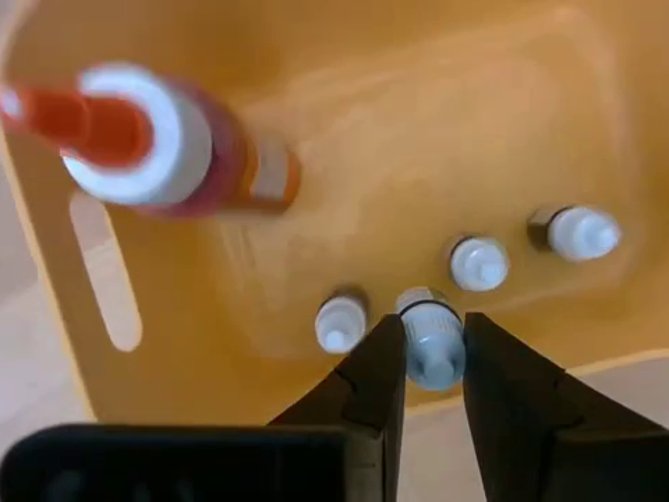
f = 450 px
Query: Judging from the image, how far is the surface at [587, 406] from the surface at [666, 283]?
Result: 13 centimetres.
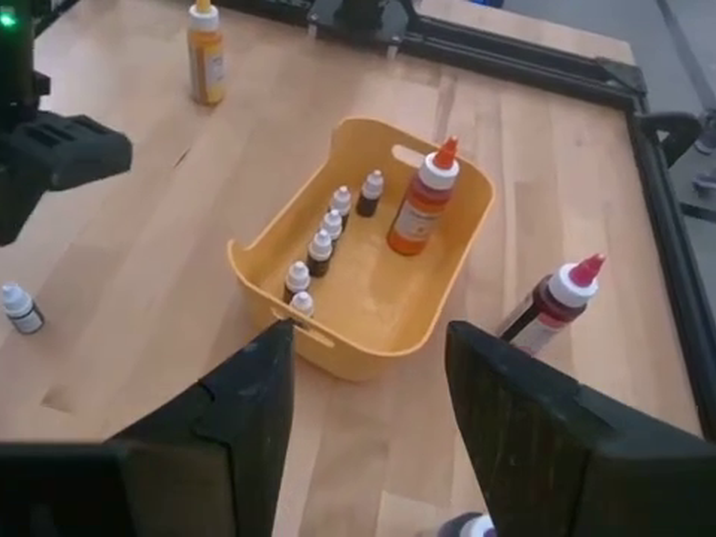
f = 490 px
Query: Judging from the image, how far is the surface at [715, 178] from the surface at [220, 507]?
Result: 260 centimetres.
